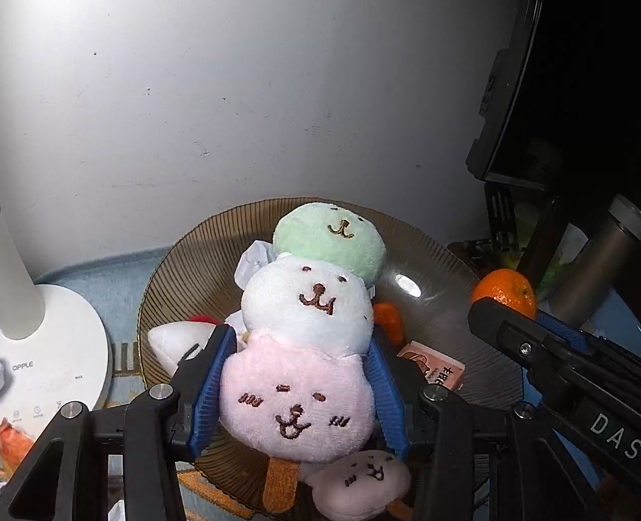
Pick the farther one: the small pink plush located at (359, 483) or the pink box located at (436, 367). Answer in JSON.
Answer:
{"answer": "pink box"}
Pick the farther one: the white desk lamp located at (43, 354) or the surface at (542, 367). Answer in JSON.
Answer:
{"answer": "white desk lamp located at (43, 354)"}
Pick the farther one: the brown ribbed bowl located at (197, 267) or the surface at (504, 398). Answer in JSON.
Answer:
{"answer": "brown ribbed bowl located at (197, 267)"}
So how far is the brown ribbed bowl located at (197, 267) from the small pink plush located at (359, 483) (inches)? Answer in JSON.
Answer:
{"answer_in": 7.3}
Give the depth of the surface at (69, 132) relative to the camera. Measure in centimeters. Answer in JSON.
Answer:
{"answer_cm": 16.1}
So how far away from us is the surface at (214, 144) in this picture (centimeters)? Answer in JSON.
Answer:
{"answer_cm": 22.3}
